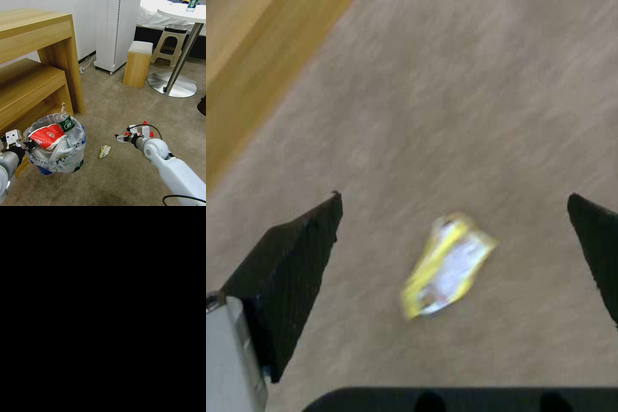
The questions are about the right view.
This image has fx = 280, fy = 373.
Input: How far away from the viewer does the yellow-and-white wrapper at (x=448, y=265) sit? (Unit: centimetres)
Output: 31.1 cm
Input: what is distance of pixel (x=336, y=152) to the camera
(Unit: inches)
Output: 16.7 in
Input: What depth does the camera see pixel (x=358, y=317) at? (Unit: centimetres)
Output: 33.6 cm
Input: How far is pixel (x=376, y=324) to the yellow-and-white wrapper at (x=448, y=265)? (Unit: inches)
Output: 3.8 in
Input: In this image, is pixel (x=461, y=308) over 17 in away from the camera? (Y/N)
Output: N
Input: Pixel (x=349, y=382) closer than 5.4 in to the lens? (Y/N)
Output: N
